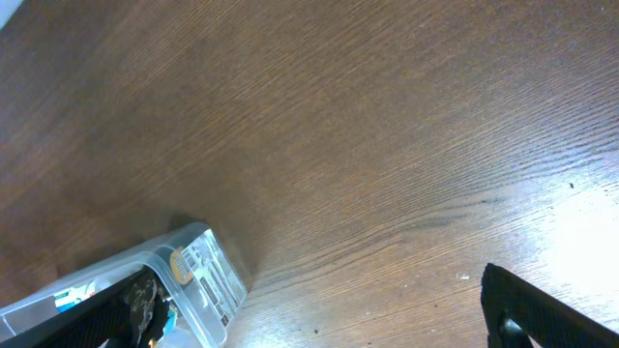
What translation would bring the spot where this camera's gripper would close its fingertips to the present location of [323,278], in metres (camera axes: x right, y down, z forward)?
(0.019, 0.082, 0.250)

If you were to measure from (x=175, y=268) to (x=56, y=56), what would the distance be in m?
0.279

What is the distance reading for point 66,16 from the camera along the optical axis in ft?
1.084

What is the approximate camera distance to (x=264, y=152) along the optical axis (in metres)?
0.319

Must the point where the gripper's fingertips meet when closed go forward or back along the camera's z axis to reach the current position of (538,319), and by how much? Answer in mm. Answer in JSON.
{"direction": "back", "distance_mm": 28}

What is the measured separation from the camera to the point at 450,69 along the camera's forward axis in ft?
0.854

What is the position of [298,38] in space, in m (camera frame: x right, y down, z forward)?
(-0.007, -0.121, 0.281)

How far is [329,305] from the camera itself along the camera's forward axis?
1.159 feet

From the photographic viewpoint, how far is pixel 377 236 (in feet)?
1.039

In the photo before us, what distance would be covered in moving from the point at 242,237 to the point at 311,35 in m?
0.223

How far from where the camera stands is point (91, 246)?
1.360 ft

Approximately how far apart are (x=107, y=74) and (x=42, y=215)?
0.232 metres

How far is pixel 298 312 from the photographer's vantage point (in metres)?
0.366

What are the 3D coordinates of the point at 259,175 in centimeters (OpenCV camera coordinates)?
(-4.9, 0.3, 32.8)

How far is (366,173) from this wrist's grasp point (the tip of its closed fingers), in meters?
0.217

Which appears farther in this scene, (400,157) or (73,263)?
(73,263)

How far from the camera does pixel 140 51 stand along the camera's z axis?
0.321 meters

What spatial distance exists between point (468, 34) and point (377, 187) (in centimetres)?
14.9

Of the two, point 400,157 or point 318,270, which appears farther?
point 318,270

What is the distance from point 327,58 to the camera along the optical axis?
0.920 feet

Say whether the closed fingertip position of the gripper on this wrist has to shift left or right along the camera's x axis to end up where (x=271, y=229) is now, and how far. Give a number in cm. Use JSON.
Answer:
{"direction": "left", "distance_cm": 3.8}

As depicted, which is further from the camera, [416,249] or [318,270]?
[318,270]

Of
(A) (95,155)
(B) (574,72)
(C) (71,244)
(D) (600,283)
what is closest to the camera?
(B) (574,72)

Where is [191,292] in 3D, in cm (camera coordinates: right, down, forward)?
(-10.3, 10.8, 28.1)

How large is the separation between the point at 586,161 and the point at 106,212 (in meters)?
0.504

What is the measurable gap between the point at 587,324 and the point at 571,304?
1.029ft

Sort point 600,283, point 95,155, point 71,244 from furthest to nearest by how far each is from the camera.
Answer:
1. point 71,244
2. point 95,155
3. point 600,283
